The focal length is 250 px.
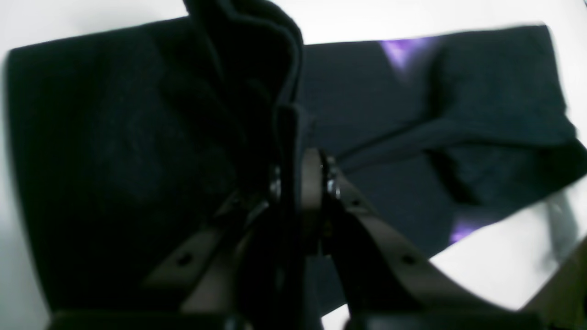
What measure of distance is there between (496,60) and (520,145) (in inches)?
3.65

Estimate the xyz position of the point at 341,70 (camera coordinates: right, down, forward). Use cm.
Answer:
(3.5, -8.0, 20.6)

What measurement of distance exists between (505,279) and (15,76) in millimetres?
403

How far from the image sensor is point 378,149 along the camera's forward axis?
19.0cm

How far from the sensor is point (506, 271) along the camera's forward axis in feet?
0.790

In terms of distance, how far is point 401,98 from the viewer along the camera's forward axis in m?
0.219

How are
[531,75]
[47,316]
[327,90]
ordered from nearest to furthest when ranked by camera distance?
[47,316] < [327,90] < [531,75]

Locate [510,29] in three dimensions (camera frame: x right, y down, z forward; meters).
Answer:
(0.239, -0.157, 0.276)

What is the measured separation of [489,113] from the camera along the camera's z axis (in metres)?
0.241

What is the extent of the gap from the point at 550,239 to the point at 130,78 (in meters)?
0.414

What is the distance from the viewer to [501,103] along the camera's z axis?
25.0 centimetres

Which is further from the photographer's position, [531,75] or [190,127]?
[531,75]

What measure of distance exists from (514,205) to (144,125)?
1.058 feet

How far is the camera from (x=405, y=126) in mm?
210

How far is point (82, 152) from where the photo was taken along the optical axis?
0.133 metres

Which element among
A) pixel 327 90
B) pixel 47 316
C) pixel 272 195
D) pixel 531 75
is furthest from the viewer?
pixel 531 75

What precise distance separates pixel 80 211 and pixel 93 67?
8.2 cm

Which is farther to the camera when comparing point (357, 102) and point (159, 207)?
point (357, 102)

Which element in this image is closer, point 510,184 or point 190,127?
point 190,127

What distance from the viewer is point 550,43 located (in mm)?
293

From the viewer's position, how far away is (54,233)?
0.417 feet

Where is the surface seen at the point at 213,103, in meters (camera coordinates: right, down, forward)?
(-0.051, -0.039, 0.151)

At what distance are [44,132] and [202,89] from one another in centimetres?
8.5
